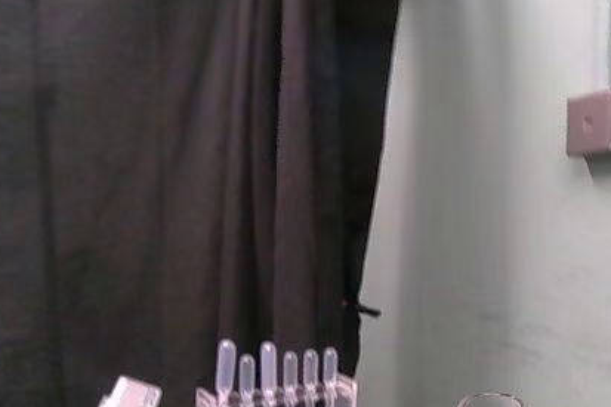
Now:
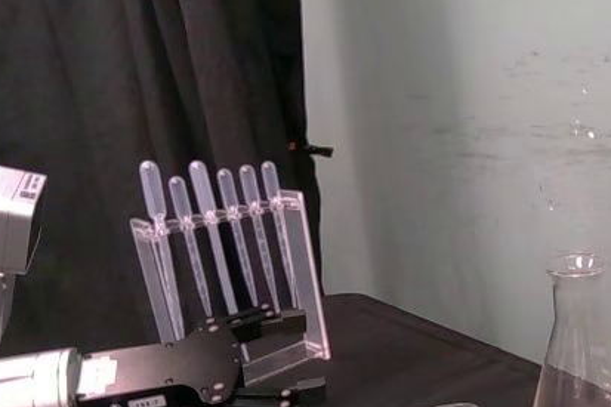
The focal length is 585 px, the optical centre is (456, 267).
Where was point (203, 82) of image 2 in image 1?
[281, 246]
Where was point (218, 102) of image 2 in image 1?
[289, 266]
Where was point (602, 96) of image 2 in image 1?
out of view
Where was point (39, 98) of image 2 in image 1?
[131, 232]
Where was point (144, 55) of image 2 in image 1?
[233, 212]
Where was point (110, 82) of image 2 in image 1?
[196, 227]
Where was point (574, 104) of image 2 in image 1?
out of view
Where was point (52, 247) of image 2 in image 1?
[101, 367]
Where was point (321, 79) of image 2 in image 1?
[381, 244]
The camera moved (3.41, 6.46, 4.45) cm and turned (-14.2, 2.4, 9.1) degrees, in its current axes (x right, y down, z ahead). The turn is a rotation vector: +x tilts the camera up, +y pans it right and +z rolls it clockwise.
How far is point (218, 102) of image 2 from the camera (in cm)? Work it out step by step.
Same point in image 1: (289, 266)
Lens distortion: small
With the camera's turn undone = (289, 266) rotated by (14.2, -2.4, -9.1) degrees = (248, 148)
Parallax in y = 148 - 102 = 46 px
Pixels from centre = 148 - 267 = -119 px
Depth = (focal length * move down - pixels from centre * move ahead) / parallax = (585 * 6.46 - (-119) * 4.45) / 46 = (3779.1 - (-529.55)) / 46 = 4308.65 / 46 = 93.7 cm
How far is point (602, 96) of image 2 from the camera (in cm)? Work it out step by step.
Same point in image 1: out of view, so can't triangulate
Estimated depth ~ 79.8 cm
